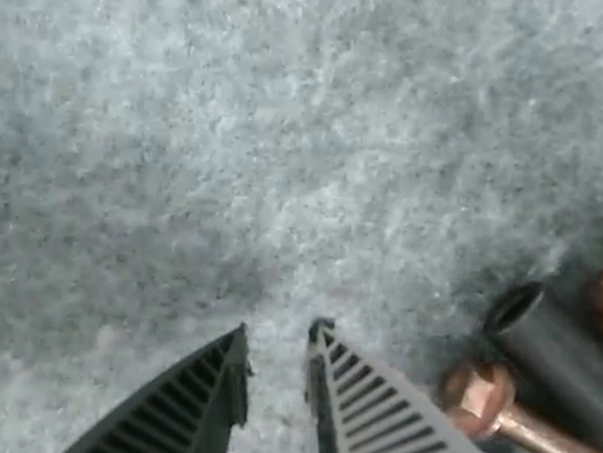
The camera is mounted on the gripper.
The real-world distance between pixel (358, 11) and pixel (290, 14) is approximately 1.8 centimetres.
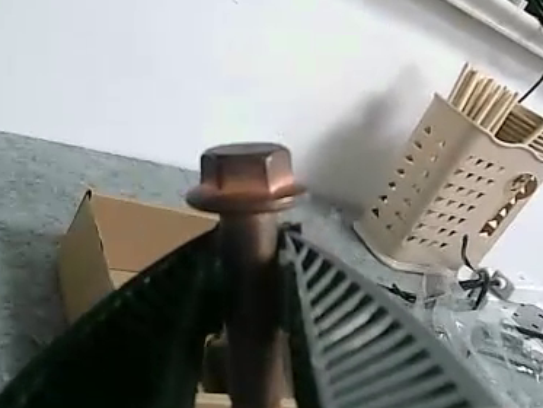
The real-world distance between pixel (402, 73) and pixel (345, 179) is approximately 12.6 centimetres.
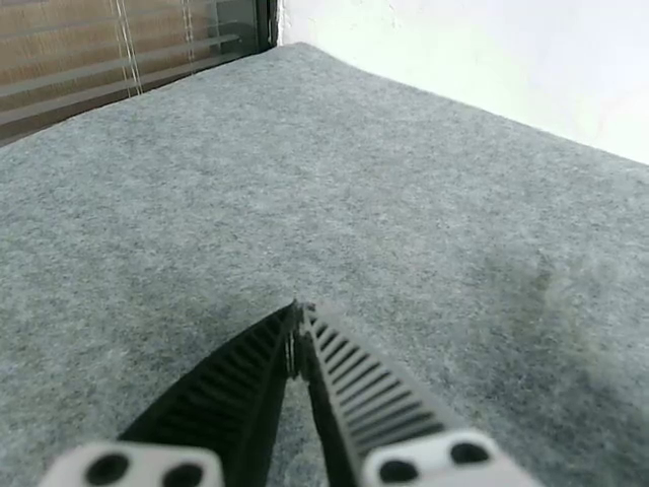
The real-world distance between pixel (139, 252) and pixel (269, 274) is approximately 8.2 centimetres.
